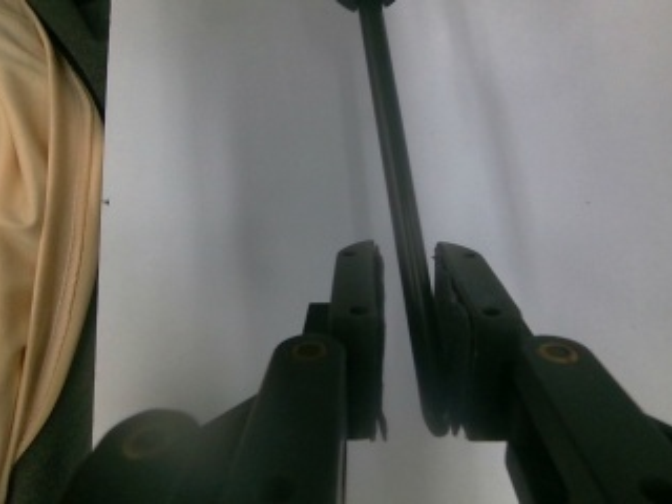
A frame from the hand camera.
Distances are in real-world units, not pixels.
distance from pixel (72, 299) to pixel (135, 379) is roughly 3.2 inches
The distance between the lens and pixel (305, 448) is 2.1 inches.
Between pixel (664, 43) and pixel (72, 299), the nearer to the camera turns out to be pixel (664, 43).
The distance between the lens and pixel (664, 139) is 5.4 inches.
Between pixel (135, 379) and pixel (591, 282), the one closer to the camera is pixel (591, 282).
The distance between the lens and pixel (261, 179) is 6.4 inches.
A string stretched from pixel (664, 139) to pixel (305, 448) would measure 5.9 inches.
